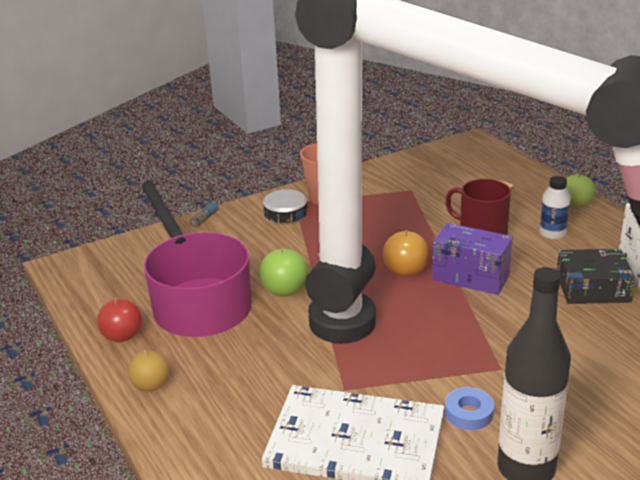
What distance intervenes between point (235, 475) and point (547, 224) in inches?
30.53

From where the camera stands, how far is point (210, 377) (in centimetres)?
138.3

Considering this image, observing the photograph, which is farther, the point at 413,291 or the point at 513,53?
the point at 413,291

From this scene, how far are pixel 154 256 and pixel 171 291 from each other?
0.12 meters

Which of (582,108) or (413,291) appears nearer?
(582,108)

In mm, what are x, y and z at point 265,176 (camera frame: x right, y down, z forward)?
(-204, -238, 3449)

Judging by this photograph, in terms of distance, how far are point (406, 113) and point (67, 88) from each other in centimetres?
142.1

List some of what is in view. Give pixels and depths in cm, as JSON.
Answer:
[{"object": "box", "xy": [472, 258], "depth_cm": 152.0}, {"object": "bottle", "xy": [555, 209], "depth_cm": 164.8}]

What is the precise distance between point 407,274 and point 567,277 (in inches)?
10.38

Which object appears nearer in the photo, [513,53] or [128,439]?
[513,53]

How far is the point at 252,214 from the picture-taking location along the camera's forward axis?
1.80 meters

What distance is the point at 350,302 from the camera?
4.565ft

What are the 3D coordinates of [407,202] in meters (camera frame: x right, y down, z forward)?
(0.173, -0.074, 1.814)

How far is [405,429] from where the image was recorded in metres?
1.25

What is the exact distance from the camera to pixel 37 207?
130.37 inches

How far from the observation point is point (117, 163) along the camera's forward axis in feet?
11.78

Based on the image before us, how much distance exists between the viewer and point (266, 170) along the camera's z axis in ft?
11.45

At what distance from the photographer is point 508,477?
1183mm
